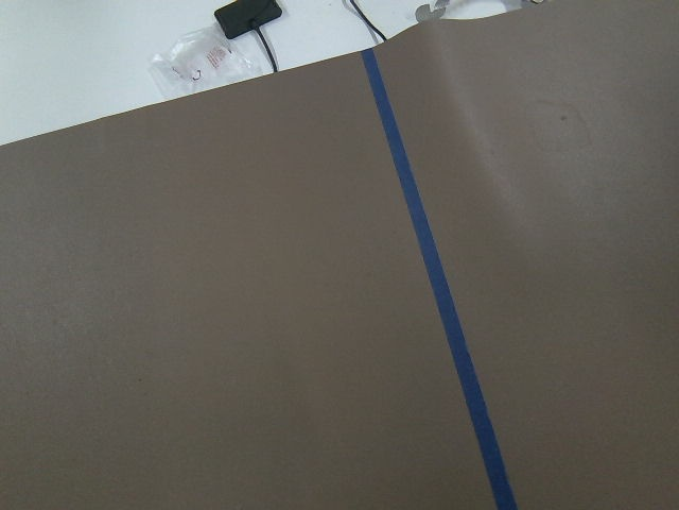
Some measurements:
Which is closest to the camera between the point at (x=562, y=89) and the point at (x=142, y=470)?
Between the point at (x=562, y=89) and the point at (x=142, y=470), the one more in the foreground is the point at (x=142, y=470).

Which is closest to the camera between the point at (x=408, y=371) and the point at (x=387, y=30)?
Between the point at (x=408, y=371) and the point at (x=387, y=30), the one more in the foreground is the point at (x=408, y=371).

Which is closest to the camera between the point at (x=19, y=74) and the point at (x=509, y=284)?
Between the point at (x=19, y=74) and the point at (x=509, y=284), the one more in the foreground is the point at (x=509, y=284).

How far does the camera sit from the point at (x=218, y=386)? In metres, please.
Seen from the camera, the point at (x=218, y=386) lies at a depth of 0.312 meters.

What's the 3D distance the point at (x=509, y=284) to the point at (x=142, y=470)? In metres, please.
The point at (x=142, y=470) lies at a distance from the point at (x=509, y=284) of about 0.253 meters.

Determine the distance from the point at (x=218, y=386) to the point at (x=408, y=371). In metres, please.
A straight line from the point at (x=218, y=386) to the point at (x=408, y=371) would be 0.121 meters long.

